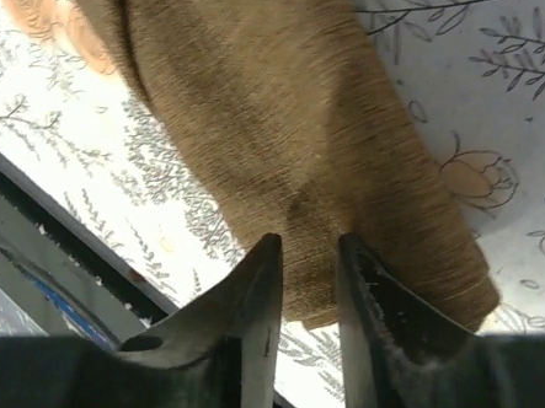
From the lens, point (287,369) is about 0.23m away.
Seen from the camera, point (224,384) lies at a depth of 0.09m.
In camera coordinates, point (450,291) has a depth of 0.11m.
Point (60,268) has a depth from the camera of 0.33m.
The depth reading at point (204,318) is 0.09m.
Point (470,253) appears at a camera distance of 0.12m.
